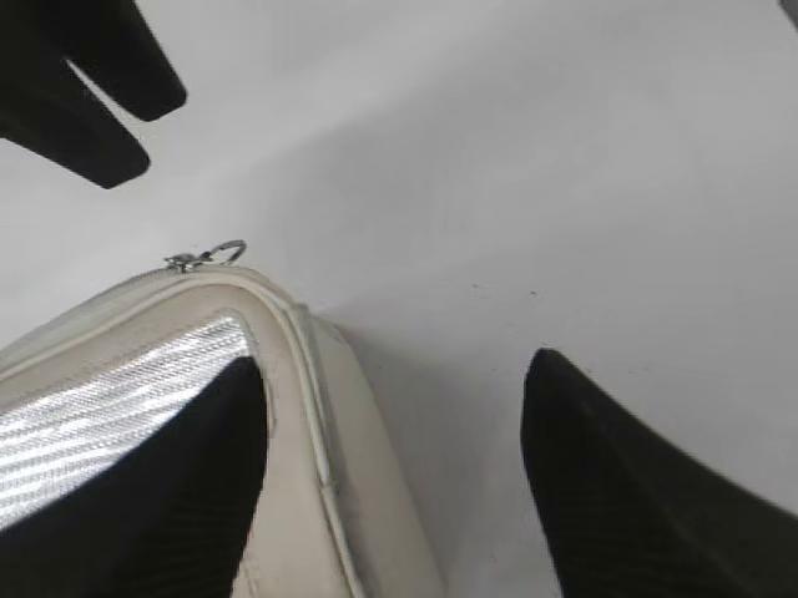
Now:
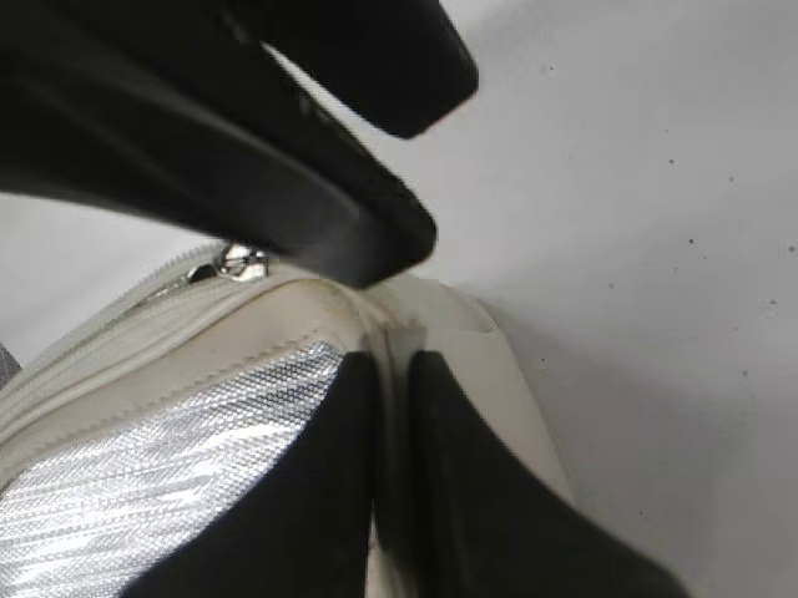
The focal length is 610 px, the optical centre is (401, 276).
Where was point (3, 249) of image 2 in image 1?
out of view
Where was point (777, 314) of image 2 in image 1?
[524, 322]
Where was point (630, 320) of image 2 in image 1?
[439, 327]
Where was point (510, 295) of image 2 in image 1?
[361, 312]
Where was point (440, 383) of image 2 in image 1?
on the gripper
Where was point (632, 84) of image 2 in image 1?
[440, 175]
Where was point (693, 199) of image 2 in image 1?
[476, 250]
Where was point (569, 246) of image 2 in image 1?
[401, 278]
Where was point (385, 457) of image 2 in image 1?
moved
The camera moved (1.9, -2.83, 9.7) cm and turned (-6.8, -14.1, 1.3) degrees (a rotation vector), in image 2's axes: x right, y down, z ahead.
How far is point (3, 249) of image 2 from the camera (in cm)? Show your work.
Match in image 1: out of view, so can't triangulate
Depth by eye: about 35.8 cm
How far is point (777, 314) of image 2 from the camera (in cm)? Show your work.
Match in image 1: (524, 322)
Lens distortion: small
Corrected for the turn = (524, 322) rotated by (6.8, 14.1, -1.3) degrees = (692, 245)
Disparity in x = 692 - 777 = -85 px
Pixels from centre = 692 - 401 = 291 px
Depth = (focal length * move right - pixels from centre * move ahead) / disparity = (610 * 1.9 - 291 * 9.7) / (-85) = (1159 - 2822.7) / (-85) = -1663.7 / (-85) = 19.6 cm
